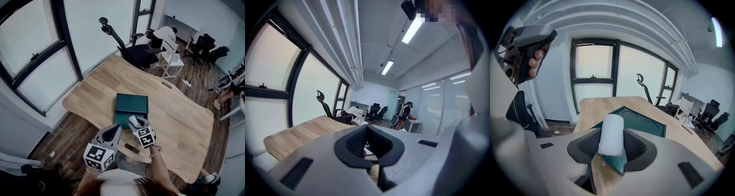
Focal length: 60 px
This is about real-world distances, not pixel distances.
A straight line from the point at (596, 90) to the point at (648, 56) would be 64 inches long.
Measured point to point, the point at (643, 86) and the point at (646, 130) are 37 inches apart.
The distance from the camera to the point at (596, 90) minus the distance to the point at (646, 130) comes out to 41 inches.
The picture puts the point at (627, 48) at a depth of 40 inches.
